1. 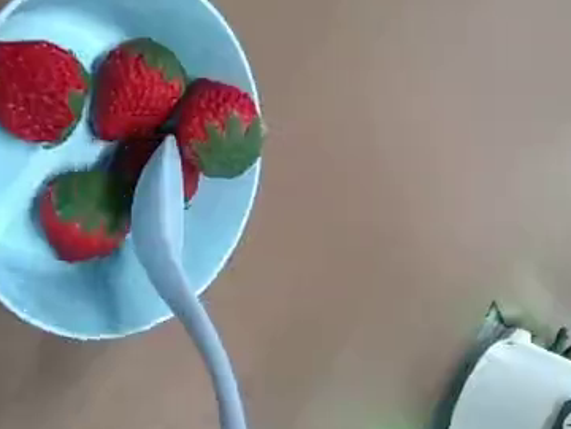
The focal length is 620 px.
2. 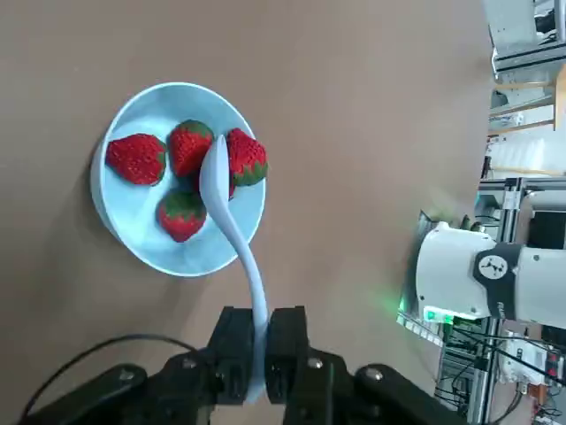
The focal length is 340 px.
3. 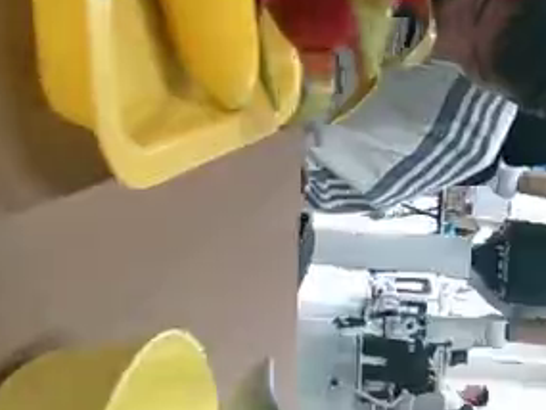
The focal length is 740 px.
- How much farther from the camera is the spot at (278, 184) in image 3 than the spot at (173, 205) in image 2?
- 0.336 m
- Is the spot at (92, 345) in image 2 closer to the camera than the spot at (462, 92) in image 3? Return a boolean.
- true
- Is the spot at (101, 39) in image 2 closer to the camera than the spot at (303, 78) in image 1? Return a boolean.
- true
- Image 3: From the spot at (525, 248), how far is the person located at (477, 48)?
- ~1.307 m
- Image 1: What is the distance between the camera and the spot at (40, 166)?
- ~0.220 m
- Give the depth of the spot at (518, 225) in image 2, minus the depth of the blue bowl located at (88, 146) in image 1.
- 1.116 m
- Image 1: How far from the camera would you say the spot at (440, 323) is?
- ~0.519 m
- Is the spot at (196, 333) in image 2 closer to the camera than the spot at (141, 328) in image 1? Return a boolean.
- false
